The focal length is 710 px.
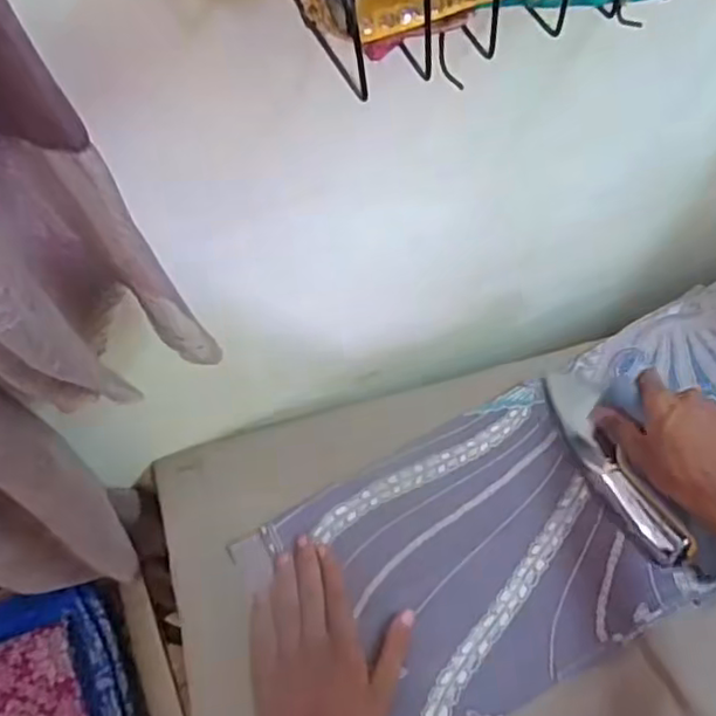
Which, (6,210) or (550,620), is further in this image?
(550,620)

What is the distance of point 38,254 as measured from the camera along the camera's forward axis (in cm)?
39.0

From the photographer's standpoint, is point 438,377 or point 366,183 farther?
point 438,377

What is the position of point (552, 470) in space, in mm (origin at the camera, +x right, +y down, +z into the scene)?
(186, 107, 653)

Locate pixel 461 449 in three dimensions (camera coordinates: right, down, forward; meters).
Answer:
(0.102, 0.088, 0.674)

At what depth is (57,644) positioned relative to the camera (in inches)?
27.90

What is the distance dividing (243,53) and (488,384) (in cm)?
49.7

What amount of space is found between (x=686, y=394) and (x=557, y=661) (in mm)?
244

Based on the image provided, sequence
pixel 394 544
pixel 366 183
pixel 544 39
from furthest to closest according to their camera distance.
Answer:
pixel 394 544, pixel 366 183, pixel 544 39

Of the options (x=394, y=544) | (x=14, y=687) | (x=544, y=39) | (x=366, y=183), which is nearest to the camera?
(x=544, y=39)

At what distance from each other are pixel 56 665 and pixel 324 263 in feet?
1.497

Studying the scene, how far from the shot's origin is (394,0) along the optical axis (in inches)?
9.55

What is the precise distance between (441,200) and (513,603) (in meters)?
0.343

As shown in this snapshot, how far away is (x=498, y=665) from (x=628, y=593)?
128 mm

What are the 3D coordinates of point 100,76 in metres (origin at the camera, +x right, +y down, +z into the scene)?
(-0.115, -0.129, 0.341)

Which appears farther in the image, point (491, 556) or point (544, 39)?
point (491, 556)

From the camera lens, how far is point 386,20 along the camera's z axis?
24.8 cm

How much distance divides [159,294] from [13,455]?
0.140 meters

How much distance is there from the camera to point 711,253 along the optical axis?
32.59 inches

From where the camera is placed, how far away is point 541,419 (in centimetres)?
67.5

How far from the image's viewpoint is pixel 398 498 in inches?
25.74

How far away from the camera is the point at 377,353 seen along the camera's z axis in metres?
0.725

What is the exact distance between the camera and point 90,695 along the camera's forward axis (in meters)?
0.684
